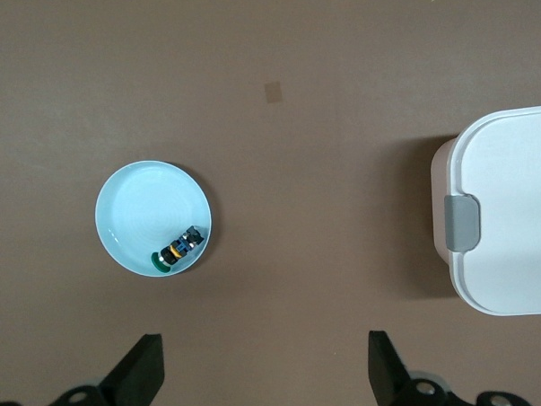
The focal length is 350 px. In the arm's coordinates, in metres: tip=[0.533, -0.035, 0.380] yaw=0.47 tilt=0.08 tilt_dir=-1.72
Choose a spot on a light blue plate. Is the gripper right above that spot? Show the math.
Light blue plate: pixel (150, 200)
Going straight down, the gripper lands at: (295, 208)
Offset right in the image ~ -0.230 m
Offset up in the image ~ 0.017 m
Image right, in the arm's axes = (cos(yaw), sin(yaw)) = (cos(0.47), sin(0.47)) = (0.892, 0.453)
Image up, in the arm's axes = (-sin(yaw), cos(yaw)) = (-0.453, 0.892)
Move = offset right * image right + offset up * image up = -0.230 * (0.892, 0.453) + 0.017 * (-0.453, 0.892) = (-0.213, -0.089) m
New position = tip + move = (0.533, -0.035) + (-0.213, -0.089) = (0.320, -0.124) m
Length of the move = sqrt((-0.213)**2 + (-0.089)**2) = 0.231 m
Lined up (within 0.02 m)? 0.231 >= 0.02, so no
